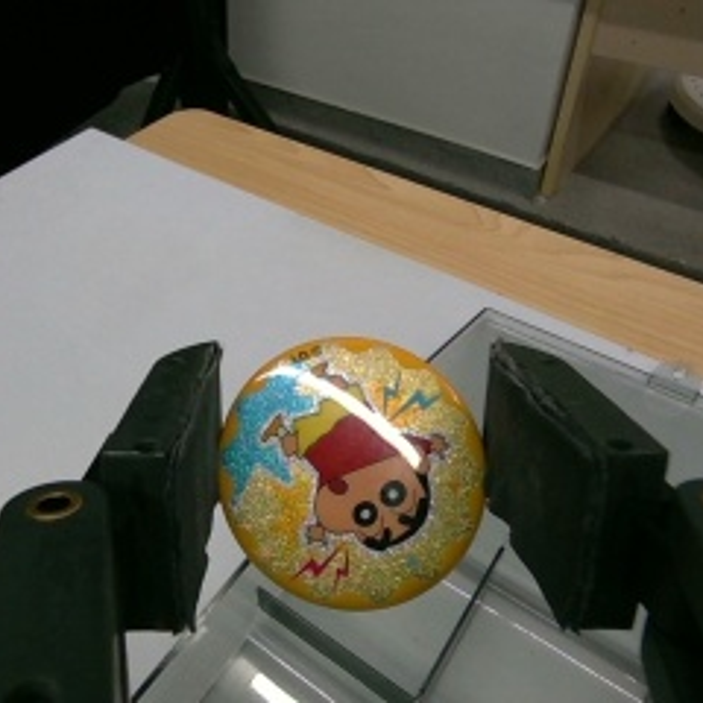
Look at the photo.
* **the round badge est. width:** 37 mm
